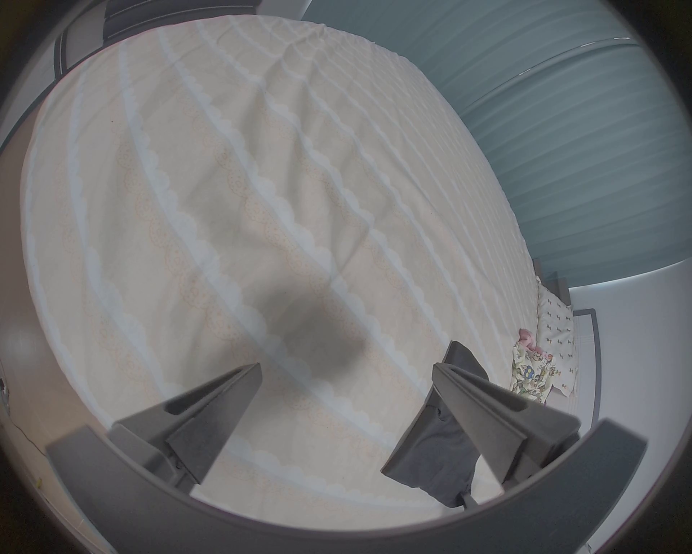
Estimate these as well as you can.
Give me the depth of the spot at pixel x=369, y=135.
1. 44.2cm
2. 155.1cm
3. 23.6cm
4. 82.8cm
3
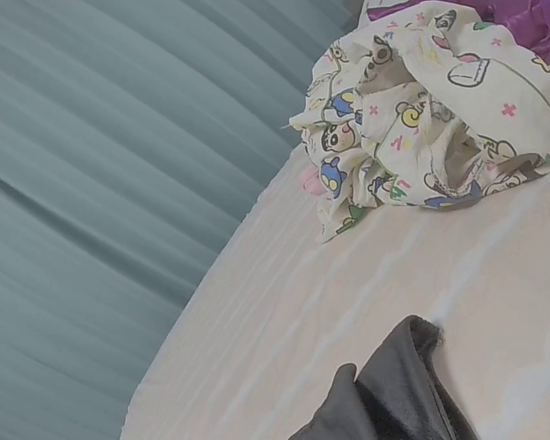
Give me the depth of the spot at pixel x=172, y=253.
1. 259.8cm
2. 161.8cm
2
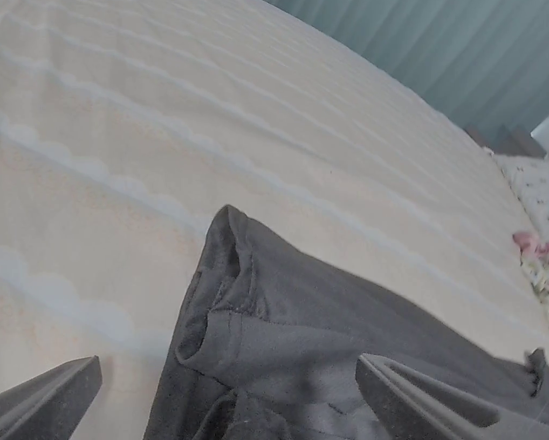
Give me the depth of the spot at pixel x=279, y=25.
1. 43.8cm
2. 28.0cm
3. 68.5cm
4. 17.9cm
3
